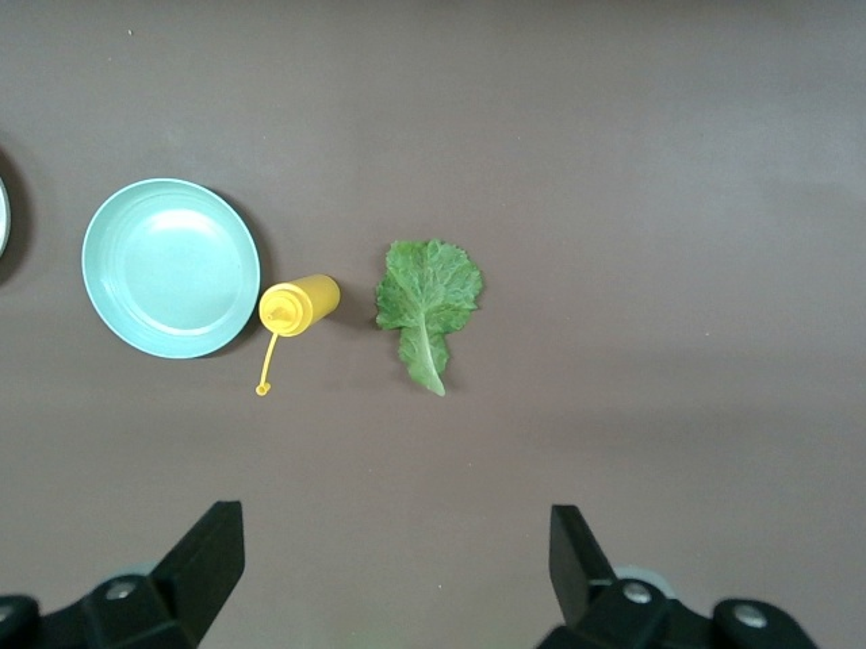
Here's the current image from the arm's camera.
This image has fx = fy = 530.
How deep is the lettuce leaf at (429,300) relative to the fingertips, in the gripper's pointing direction?

About 0.420 m

Forward gap along the approach axis between gripper tips and the yellow squeeze bottle at (301,303)?

About 0.298 m

So is the yellow squeeze bottle at (301,303) left of the fingers, or right of them?

Left

